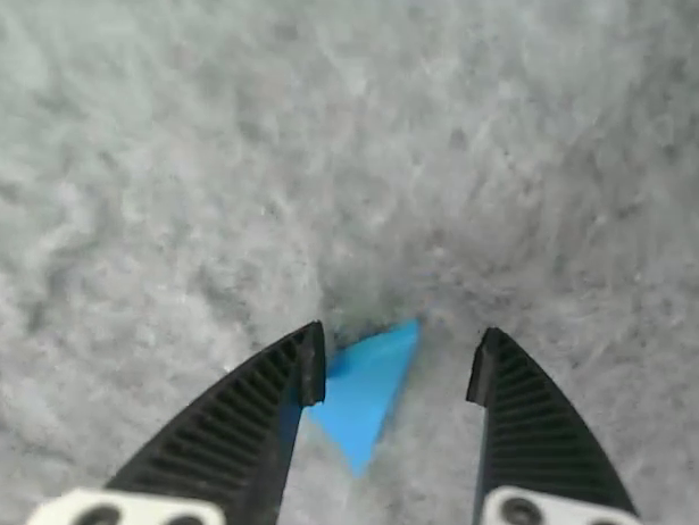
Give me the direct distance from point x=542, y=467 to the blue triangle located at x=364, y=392.
A. 0.03 m B. 0.06 m
-> B
Please tell me the depth of point x=444, y=56 as seen from the camera.
A. 0.10 m B. 0.15 m
-> A
Which has the larger depth value, point x=432, y=477 or point x=542, y=467?
A. point x=542, y=467 B. point x=432, y=477
-> B
How far is the blue triangle located at x=364, y=392 from where the picture was taken?
A. 0.07 m B. 0.04 m C. 0.13 m
-> C
